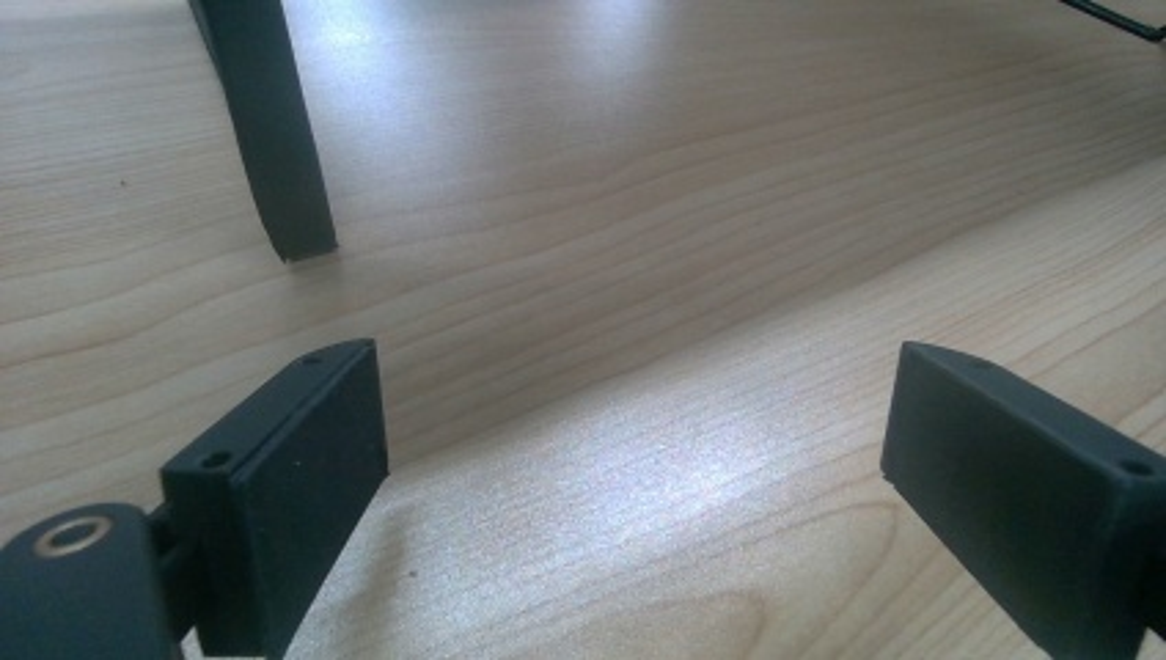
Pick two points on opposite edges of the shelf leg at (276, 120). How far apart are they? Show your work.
Physical span ~ 1.4 cm
Edges: (235, 134), (305, 111)
Span in pixels = sqrt((305 - 235)**2 + (134 - 111)**2) = 74 px
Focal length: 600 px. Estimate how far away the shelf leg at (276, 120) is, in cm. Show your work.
Distance = focal length * physical span / span in pixels = 600 * 1.4 / 74 = 11.4 cm
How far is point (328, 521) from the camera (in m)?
0.077
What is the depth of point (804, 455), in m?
0.133
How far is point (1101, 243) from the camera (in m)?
0.201
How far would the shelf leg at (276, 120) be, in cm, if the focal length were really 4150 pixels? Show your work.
Distance = focal length * physical span / span in pixels = 4150 * 1.4 / 74 = 78.5 cm
